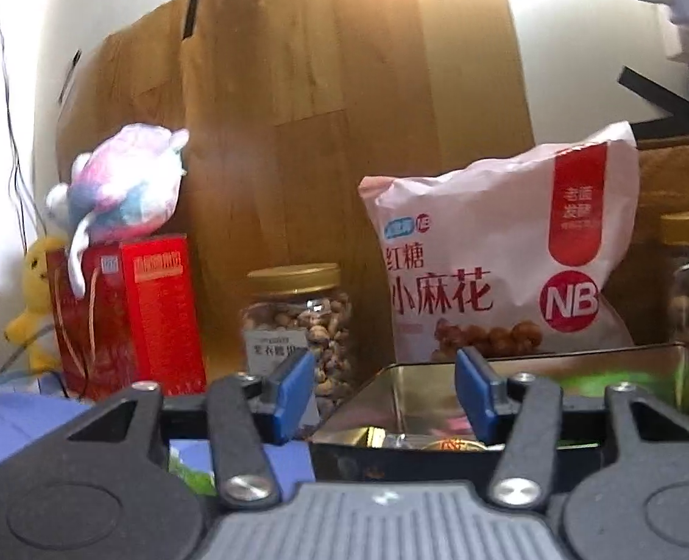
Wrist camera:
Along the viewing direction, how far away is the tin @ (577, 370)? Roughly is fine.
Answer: ~10 in
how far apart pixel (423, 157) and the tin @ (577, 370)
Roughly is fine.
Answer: ~9 in
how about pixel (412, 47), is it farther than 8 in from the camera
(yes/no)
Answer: Yes
